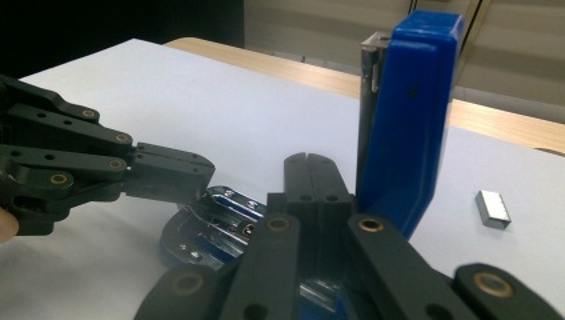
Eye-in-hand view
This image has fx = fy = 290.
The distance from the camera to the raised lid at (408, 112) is 0.066 m.
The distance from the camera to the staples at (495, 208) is 0.183 m.
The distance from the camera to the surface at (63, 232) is 0.180 m.
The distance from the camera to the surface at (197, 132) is 0.259 m.
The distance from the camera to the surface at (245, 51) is 0.461 m.
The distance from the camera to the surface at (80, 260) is 0.165 m.
